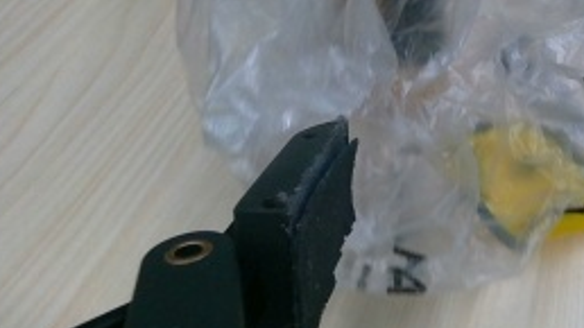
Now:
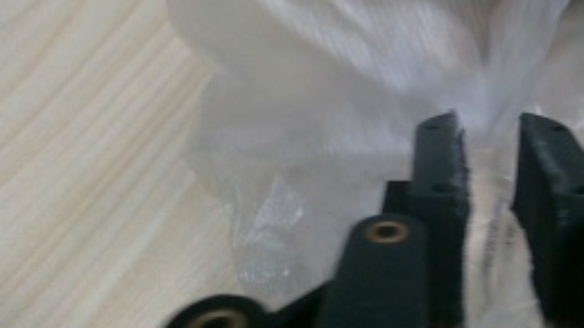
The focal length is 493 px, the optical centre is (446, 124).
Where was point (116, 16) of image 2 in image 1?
[77, 93]
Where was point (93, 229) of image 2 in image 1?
[66, 244]
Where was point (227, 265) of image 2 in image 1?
hidden
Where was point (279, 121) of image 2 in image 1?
[205, 150]
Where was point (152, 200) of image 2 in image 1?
[111, 218]
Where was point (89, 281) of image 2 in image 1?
[64, 281]
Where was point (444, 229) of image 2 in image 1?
on the gripper
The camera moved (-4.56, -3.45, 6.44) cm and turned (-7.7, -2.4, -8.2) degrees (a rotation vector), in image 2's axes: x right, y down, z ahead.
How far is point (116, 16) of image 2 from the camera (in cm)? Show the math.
In image 1: (77, 93)
Lens distortion: small
With the camera's turn undone = (77, 93) rotated by (7.7, 2.4, 8.2) degrees = (112, -23)
Parallax in y = -23 - 16 = -39 px
Pixels from centre = -23 - 124 = -147 px
Depth = (focal length * move down - pixels from centre * move ahead) / parallax = (493 * (-3.45) - (-147) * 6.44) / (-39) = (-1700.85 - (-946.68)) / (-39) = -754.17 / (-39) = 19.3 cm
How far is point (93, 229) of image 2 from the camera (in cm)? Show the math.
In image 1: (66, 244)
Lens distortion: small
With the camera's turn undone = (66, 244) rotated by (7.7, 2.4, 8.2) degrees = (96, 122)
Parallax in y = 122 - 229 = -107 px
Pixels from centre = 122 - 124 = -2 px
Depth = (focal length * move down - pixels from centre * move ahead) / parallax = (493 * (-3.45) - (-2) * 6.44) / (-107) = (-1700.85 - (-12.88)) / (-107) = -1687.97 / (-107) = 15.8 cm
